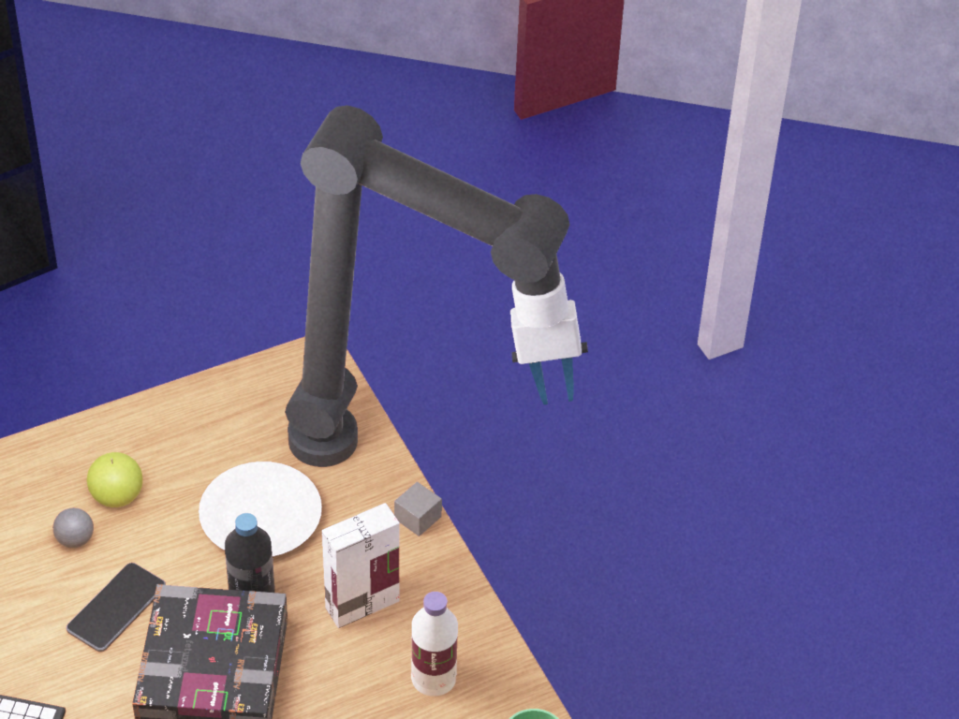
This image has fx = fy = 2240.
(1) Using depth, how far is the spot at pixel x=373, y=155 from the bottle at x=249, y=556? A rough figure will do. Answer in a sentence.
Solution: Between the spot at pixel x=373, y=155 and the bottle at x=249, y=556, the distance is 0.6 m.
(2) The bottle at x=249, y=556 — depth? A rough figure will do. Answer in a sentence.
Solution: Seen from the camera, the bottle at x=249, y=556 lies at a depth of 3.0 m.
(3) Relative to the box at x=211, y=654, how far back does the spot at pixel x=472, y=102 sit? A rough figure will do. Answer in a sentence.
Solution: The additional distance from the camera to the spot at pixel x=472, y=102, beyond the box at x=211, y=654, is 2.0 m.
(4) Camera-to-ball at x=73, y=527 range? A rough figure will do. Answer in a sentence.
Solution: Seen from the camera, the ball at x=73, y=527 lies at a depth of 3.1 m.
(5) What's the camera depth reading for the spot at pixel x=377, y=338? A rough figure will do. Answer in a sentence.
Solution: The estimated depth of the spot at pixel x=377, y=338 from the camera is 4.5 m.
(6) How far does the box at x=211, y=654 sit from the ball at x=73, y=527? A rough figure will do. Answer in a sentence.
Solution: In the real scene, the ball at x=73, y=527 and the box at x=211, y=654 are separated by 0.3 m, point to point.
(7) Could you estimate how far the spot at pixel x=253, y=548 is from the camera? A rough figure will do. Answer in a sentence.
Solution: In this image, the depth of the spot at pixel x=253, y=548 is roughly 3.0 m.
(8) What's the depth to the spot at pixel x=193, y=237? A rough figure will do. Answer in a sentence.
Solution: The camera is separated from the spot at pixel x=193, y=237 by 4.7 m.
